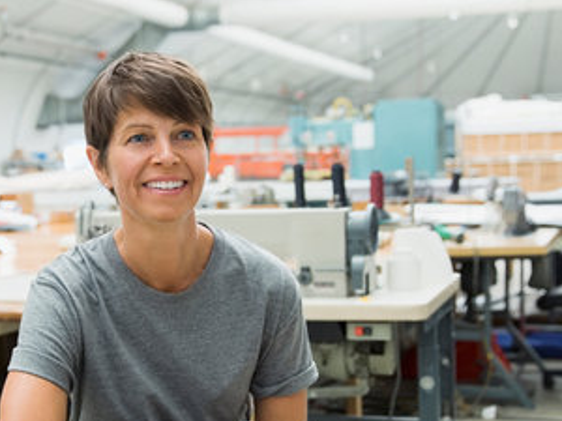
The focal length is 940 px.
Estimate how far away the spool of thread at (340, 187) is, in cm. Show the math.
Endpoints: (336, 162), (342, 207)
Physical span: about 14.7 cm
Apparent span = sqrt((342 - 336)^2 + (207 - 162)^2) = 45 px
Depth = focal length * physical span / apparent span = 940 * 14.7 / 45 = 307.1 cm
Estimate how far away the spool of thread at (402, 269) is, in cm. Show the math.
Endpoints: (402, 251), (402, 291)
Physical span: about 11.0 cm
Apparent span = 291 - 251 = 40 px
Depth = focal length * physical span / apparent span = 940 * 11.0 / 40 = 258.5 cm
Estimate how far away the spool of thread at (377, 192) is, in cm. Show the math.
Endpoints: (376, 170), (377, 209)
Physical span: about 13.5 cm
Apparent span = sqrt((377 - 376)^2 + (209 - 170)^2) = 39 px
Depth = focal length * physical span / apparent span = 940 * 13.5 / 39 = 325.4 cm
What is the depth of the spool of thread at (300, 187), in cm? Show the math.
Endpoints: (298, 162), (300, 207)
Physical span: about 16.0 cm
Apparent span = sqrt((300 - 298)^2 + (207 - 162)^2) = 45 px
Depth = focal length * physical span / apparent span = 940 * 16.0 / 45 = 334.2 cm
